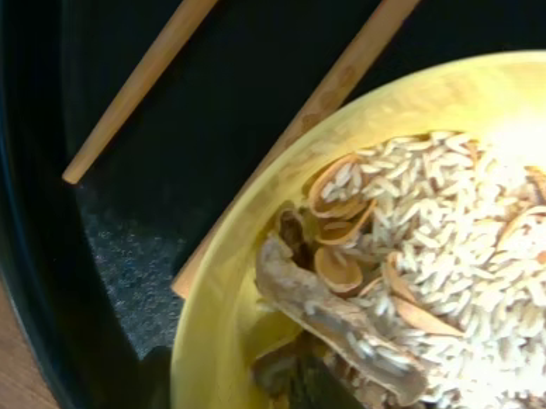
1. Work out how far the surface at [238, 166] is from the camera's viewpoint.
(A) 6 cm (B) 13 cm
(B)
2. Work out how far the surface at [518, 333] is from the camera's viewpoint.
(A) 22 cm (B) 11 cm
(B)
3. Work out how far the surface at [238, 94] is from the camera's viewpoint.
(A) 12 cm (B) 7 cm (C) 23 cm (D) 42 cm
(A)
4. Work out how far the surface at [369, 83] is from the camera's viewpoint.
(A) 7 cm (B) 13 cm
(B)
